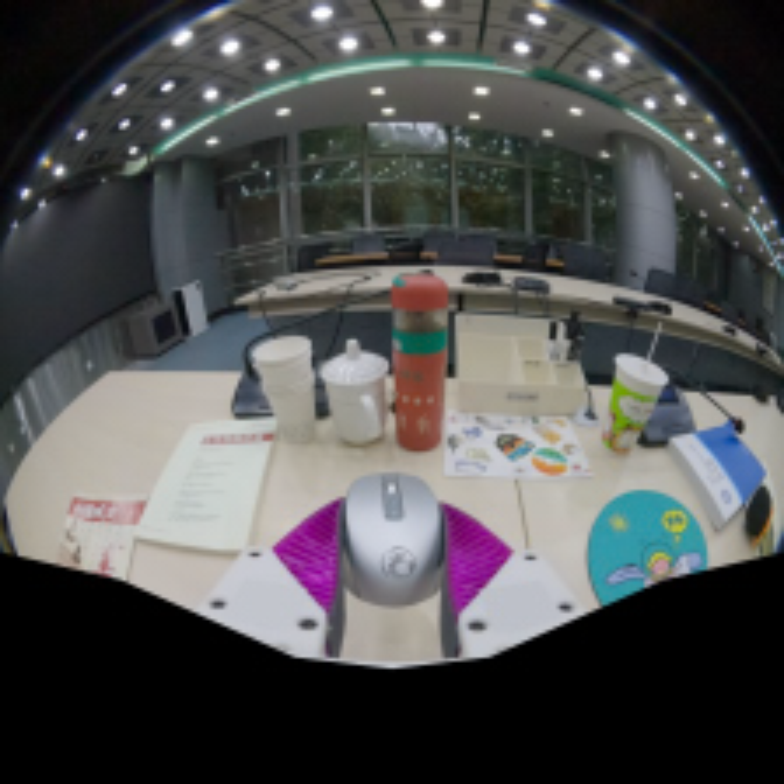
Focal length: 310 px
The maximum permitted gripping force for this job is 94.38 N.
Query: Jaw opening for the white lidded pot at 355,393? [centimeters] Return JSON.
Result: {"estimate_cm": 7.1}
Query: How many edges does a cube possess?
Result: A cube possesses twelve edges.
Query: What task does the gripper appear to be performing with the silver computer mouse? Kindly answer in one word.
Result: Grasping
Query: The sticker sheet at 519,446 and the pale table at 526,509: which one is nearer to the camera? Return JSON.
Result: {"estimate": "pale table"}
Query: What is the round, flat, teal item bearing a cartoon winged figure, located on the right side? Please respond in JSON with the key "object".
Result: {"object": "round teal mat or fan with a cartoon design"}
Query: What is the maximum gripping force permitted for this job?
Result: 94.38 N
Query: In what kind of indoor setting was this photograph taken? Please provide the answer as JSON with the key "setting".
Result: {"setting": "conference room"}
